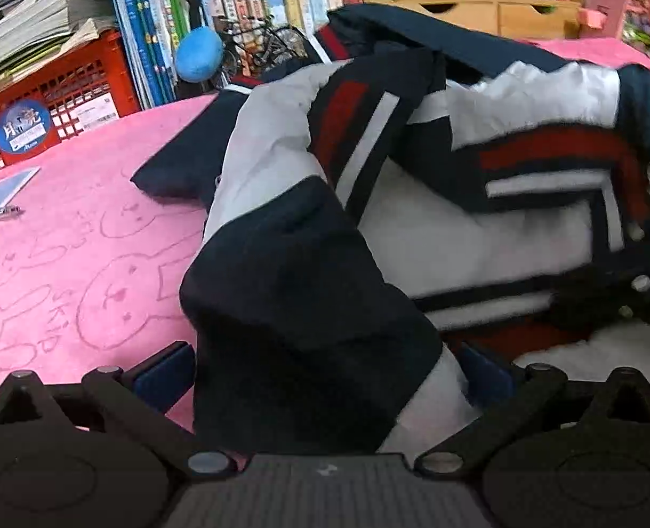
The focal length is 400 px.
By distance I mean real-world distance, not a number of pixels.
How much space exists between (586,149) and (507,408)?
16.3 centimetres

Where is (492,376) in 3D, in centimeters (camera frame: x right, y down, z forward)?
(4.8, 3.3, 10.5)

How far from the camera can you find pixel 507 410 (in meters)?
0.075

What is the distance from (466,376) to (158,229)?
0.219 meters

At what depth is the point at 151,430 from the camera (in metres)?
0.069

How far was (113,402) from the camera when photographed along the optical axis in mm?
76

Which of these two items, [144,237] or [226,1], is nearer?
[144,237]

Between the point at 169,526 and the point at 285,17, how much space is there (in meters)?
0.633

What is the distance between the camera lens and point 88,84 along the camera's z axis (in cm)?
43.0

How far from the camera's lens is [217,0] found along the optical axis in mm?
464

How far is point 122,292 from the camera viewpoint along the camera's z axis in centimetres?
21.3

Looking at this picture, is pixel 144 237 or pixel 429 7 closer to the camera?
pixel 144 237

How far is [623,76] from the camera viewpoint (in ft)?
0.544

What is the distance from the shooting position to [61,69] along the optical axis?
1.307 feet

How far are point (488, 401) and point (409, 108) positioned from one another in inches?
5.47

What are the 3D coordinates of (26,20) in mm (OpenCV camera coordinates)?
(-359, -286, 305)

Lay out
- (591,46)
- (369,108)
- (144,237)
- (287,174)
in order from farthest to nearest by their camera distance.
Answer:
1. (591,46)
2. (144,237)
3. (369,108)
4. (287,174)
